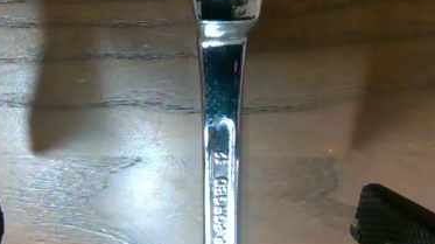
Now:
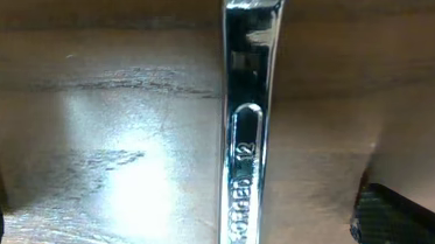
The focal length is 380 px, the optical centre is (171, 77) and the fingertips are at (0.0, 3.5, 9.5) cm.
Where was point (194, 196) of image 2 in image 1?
[183, 195]
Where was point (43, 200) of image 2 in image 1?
[59, 198]
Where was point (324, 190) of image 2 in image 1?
[293, 189]
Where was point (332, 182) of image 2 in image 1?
[299, 182]
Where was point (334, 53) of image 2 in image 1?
[291, 76]
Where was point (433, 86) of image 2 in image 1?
[373, 102]
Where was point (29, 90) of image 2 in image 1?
[47, 108]
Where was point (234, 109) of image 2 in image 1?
[211, 123]
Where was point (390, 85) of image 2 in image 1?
[338, 102]
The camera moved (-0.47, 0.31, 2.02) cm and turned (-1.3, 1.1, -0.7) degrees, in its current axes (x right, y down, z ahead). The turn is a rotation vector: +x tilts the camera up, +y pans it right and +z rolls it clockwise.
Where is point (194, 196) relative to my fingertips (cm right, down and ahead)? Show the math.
Match in image 1: (183, 195)
Lens distortion: small
Without the rotation = (183, 195) rotated by (1.3, -1.1, 0.7) degrees = (174, 186)
Parallax in x = 174 - 194 = -20 px
Pixels from centre = 174 - 171 = 3 px
Depth = (focal length * move right - pixels from centre * move ahead) / parallax = (380 * (-0.47) - 3 * 2.02) / (-20) = (-178.6 - 6.06) / (-20) = -184.66 / (-20) = 9.2 cm
Right of the camera = (x - centre x) * depth / focal length = (194 - 171) * 9.2 / 380 = 0.6 cm
Down from the camera = (y - centre y) * depth / focal length = (196 - 77) * 9.2 / 380 = 2.9 cm
From the fingertips = (right, down, depth) - fingertips = (0.6, 2.9, 9.2) - (0.0, 3.5, 9.5) = (0.6, -0.6, -0.3) cm
Would the fingertips close on that exact spot? yes
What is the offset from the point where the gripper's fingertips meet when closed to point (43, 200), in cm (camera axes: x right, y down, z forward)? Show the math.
Match in image 1: (59, 198)
Lens distortion: small, but the parallax is too slight for a reliable depth
Depth by eye: about 9.8 cm
Right of the camera = (x - centre x) * depth / focal length = (43 - 171) * 9.8 / 380 = -3.3 cm
Down from the camera = (y - centre y) * depth / focal length = (200 - 77) * 9.8 / 380 = 3.2 cm
From the fingertips = (right, down, depth) - fingertips = (-3.3, 3.2, 9.8) - (0.0, 3.5, 9.5) = (-3.3, -0.3, 0.3) cm
Would the fingertips close on that exact spot? maybe
